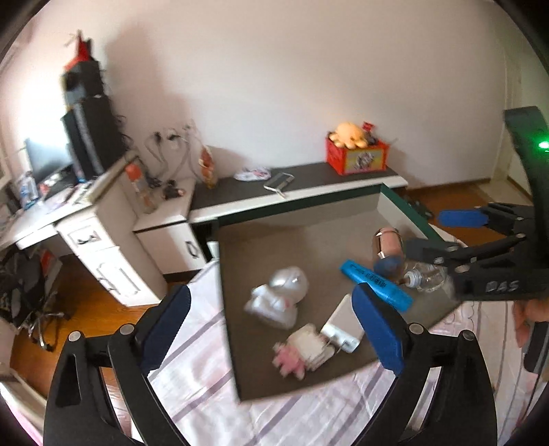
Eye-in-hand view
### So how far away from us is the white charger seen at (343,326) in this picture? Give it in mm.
178 millimetres

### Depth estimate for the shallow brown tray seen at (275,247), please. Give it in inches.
12.1 inches

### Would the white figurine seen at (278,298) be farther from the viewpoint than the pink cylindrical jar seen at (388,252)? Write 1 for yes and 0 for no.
0

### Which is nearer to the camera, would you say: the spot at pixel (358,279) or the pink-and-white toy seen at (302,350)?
The pink-and-white toy seen at (302,350)

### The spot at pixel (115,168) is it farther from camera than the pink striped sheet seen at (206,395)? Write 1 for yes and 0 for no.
1

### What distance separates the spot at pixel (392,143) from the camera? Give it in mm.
1221 millimetres

